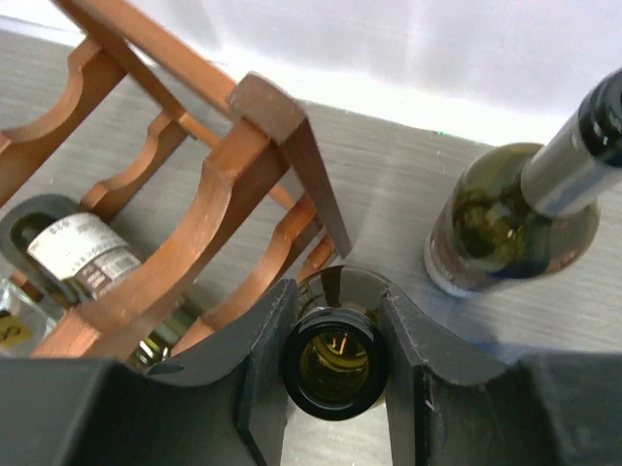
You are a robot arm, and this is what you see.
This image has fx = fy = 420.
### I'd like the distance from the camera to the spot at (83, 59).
31.5 cm

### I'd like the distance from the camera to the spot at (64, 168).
47.5 cm

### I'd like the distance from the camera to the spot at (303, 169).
18.3 cm

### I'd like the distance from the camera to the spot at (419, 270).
39.1 cm

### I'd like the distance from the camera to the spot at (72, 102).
32.9 cm

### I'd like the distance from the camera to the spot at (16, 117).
49.9 cm

